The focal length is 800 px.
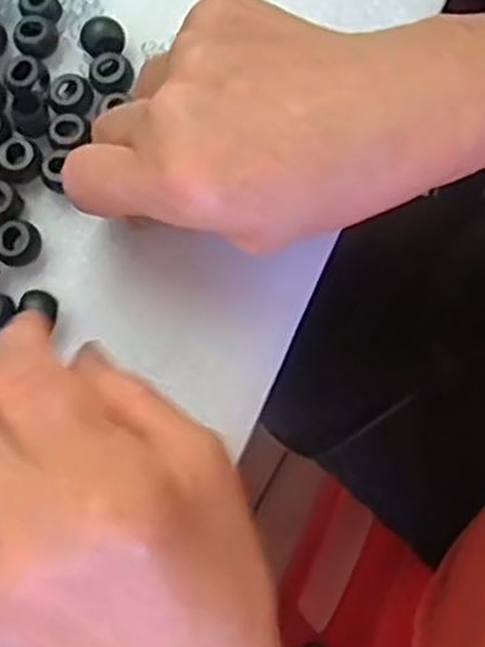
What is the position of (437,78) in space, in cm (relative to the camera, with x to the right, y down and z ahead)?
(6.2, -7.7, 24.3)

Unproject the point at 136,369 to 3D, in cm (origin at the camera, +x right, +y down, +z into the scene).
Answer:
(-4.0, 1.7, 30.5)

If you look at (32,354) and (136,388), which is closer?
(32,354)

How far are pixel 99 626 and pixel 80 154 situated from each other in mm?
145

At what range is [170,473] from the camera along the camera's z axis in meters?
0.229

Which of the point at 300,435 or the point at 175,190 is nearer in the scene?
the point at 175,190

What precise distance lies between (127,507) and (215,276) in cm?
11.6

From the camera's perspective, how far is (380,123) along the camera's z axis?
0.242 metres

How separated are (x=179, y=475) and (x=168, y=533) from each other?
20 mm

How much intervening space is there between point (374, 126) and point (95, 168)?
0.091m

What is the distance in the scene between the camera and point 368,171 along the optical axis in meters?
0.245

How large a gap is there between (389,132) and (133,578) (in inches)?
5.81

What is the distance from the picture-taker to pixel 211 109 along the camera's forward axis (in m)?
0.239

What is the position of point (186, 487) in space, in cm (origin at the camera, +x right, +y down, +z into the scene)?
(-1.5, 4.6, 23.0)

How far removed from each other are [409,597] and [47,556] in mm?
394

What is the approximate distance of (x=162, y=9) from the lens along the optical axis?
0.329 meters

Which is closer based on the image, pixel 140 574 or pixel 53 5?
pixel 140 574

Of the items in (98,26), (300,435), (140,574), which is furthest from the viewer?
(300,435)

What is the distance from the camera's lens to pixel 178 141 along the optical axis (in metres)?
0.237

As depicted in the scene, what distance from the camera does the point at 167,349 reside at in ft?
0.997

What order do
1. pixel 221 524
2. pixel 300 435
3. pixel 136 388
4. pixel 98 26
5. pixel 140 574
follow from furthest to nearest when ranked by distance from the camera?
pixel 300 435 → pixel 98 26 → pixel 136 388 → pixel 221 524 → pixel 140 574

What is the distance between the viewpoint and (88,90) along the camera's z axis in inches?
12.57

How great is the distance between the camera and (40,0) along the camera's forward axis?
326 mm
